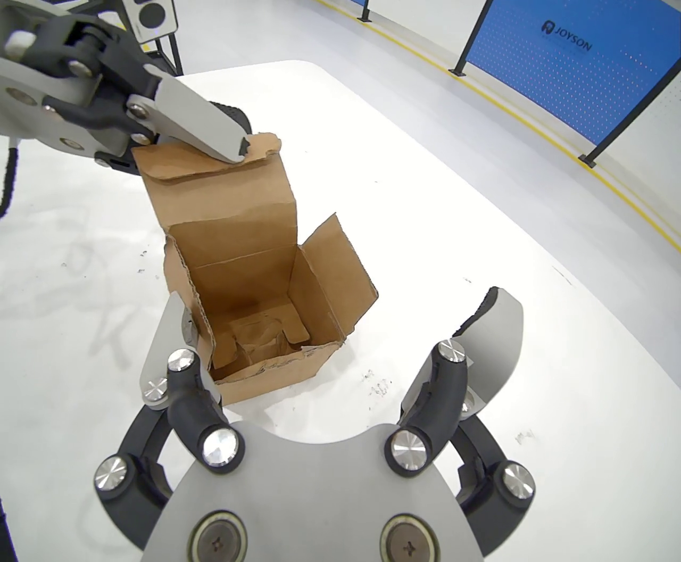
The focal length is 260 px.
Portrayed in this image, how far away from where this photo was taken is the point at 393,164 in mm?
384

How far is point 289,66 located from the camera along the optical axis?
515 millimetres

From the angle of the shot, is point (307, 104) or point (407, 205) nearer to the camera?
point (407, 205)

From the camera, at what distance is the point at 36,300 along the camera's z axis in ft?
0.702

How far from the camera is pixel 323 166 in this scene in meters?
0.360

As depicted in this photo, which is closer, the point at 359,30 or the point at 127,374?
the point at 127,374

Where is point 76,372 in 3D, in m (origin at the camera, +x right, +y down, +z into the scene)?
(-0.192, 0.074, 0.194)

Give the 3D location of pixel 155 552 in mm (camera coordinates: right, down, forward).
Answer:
(-32, 53, 46)

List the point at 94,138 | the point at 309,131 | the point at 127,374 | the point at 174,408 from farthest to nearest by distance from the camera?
the point at 309,131 > the point at 127,374 > the point at 94,138 > the point at 174,408

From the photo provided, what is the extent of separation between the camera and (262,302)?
0.228m

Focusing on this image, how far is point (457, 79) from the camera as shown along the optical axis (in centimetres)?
226.3

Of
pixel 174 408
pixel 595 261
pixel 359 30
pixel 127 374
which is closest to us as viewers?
pixel 174 408

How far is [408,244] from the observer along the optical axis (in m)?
0.308

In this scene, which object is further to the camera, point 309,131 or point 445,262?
point 309,131

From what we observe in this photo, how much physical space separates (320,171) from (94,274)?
27.6cm

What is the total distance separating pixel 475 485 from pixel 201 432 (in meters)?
0.079

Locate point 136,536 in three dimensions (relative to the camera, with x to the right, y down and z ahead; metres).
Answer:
(-0.045, 0.062, 0.057)

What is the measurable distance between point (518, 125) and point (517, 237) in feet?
7.868

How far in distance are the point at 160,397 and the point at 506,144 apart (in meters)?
2.415

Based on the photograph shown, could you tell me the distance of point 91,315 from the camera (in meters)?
0.217

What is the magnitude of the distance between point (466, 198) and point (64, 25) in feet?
1.362

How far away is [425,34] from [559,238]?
2.399m

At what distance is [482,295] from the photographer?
0.286 metres
